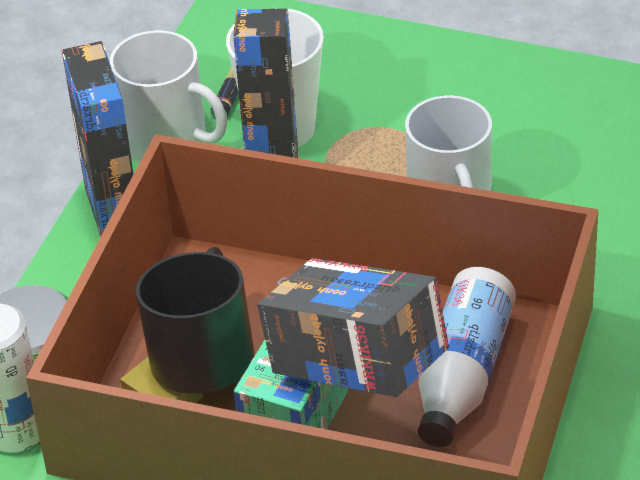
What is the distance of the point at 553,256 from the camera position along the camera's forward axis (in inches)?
73.26

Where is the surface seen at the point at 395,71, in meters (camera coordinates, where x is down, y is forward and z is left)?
(-0.168, 2.146, -0.075)

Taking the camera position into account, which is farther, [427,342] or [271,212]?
[271,212]

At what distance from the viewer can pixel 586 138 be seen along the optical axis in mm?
2061

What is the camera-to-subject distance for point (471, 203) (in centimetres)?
184.6

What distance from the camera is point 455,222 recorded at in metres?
1.867

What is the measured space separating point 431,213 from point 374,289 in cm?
19.0

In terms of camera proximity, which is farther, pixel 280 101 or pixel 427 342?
pixel 280 101

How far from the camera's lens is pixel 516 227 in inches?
72.83

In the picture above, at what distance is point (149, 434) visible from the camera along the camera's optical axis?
1715 millimetres

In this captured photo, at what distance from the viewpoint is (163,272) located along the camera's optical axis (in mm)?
1824

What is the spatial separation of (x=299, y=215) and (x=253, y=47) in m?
0.155

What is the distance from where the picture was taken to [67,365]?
1.775 m

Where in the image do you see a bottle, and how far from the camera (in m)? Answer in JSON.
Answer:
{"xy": [467, 352], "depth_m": 1.793}

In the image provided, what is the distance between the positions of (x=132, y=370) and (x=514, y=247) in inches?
13.65

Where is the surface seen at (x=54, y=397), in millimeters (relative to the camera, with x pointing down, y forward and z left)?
(126, 1719, 212)

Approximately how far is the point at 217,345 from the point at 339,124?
38.8cm

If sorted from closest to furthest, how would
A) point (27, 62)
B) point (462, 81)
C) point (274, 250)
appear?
point (274, 250) → point (462, 81) → point (27, 62)
